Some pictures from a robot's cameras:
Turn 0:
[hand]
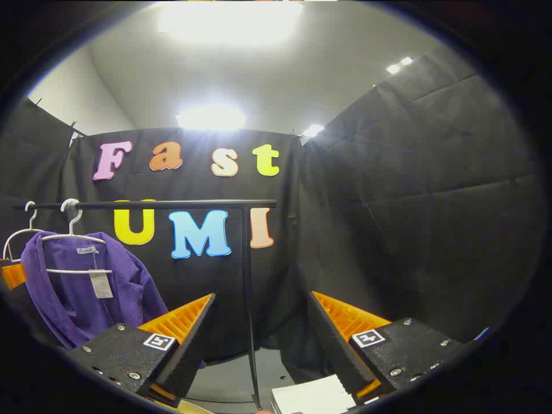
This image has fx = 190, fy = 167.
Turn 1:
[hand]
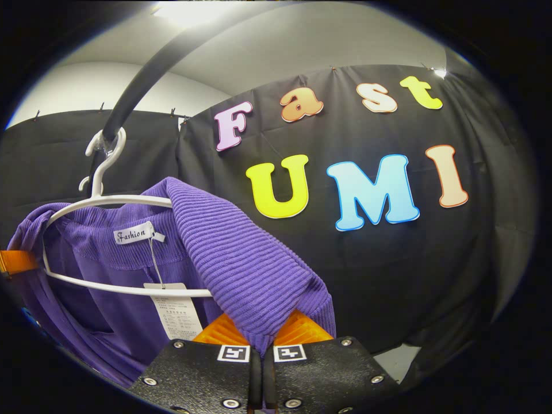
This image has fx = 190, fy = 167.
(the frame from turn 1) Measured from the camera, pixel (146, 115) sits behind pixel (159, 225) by 0.83 m.
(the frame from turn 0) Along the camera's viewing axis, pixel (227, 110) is 2.69 m out.
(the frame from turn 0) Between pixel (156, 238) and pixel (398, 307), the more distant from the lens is pixel (156, 238).
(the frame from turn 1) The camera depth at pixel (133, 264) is 0.14 m.
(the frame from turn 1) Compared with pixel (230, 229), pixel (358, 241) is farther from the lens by 0.61 m.
